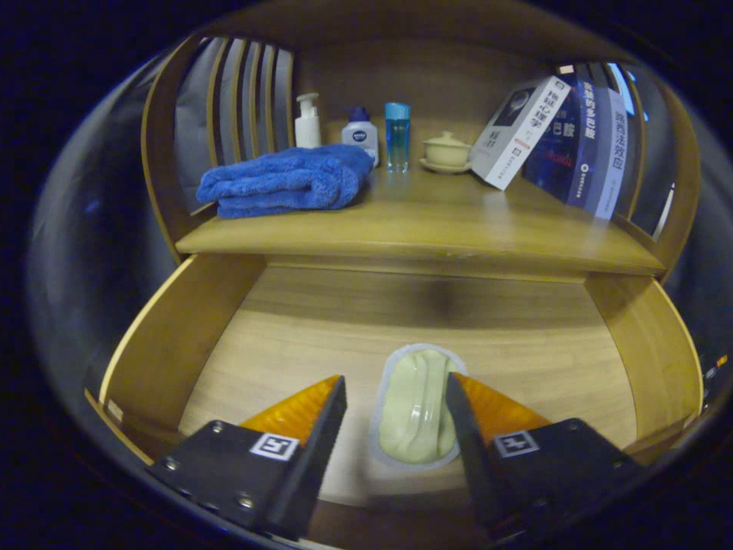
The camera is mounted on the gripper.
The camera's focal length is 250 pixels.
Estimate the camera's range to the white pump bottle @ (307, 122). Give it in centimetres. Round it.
34
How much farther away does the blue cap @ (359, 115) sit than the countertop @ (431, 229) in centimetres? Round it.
15
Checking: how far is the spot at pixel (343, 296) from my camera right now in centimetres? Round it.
30
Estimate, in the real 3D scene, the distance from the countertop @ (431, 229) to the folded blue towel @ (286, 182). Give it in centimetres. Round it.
14
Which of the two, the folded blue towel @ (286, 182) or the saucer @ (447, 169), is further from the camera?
saucer
